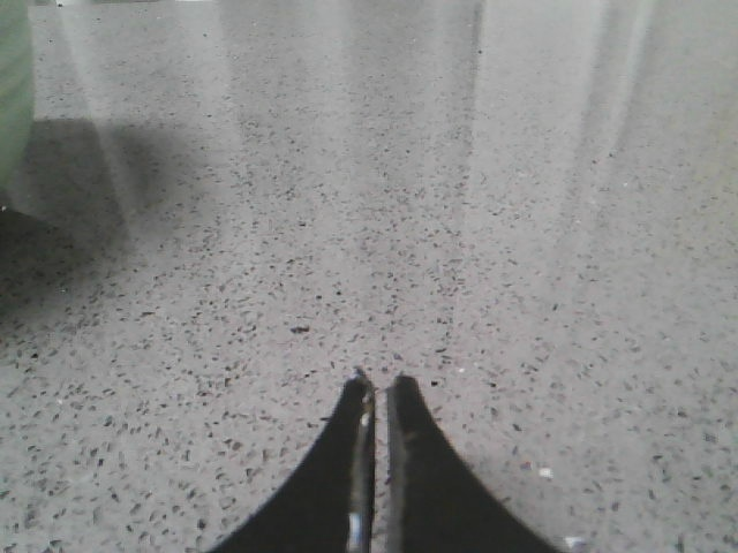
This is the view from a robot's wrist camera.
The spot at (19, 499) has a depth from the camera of 14.1 cm.
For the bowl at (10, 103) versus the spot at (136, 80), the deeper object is the spot at (136, 80).
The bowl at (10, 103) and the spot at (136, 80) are 19.9 cm apart.
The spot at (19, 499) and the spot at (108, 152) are 20.4 cm apart.
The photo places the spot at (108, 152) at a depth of 30.0 cm.
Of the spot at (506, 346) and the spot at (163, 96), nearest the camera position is the spot at (506, 346).
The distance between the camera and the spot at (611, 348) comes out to 18.0 cm.
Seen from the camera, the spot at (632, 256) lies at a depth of 22.0 cm.
